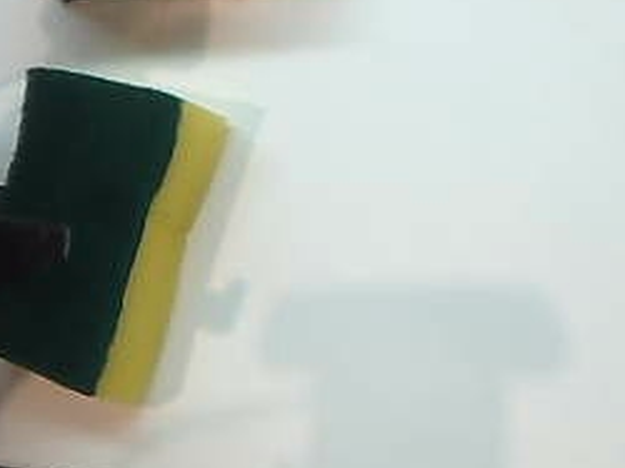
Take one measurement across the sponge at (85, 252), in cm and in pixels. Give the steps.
Physical size ≈ 10.2 cm
Edge pixels: (45, 380), (137, 86)
Apparent size = sqrt((137 - 45)^2 + (380 - 86)^2) = 308 px
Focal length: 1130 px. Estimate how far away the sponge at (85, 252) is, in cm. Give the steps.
Depth = focal length * physical size / apparent size = 1130 * 10.2 / 308 = 37.4 cm
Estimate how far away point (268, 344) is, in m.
0.369
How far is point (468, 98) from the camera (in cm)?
34.3
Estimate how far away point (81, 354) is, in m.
0.368
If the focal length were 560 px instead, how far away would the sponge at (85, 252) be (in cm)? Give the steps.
Depth = focal length * physical size / apparent size = 560 * 10.2 / 308 = 18.5 cm
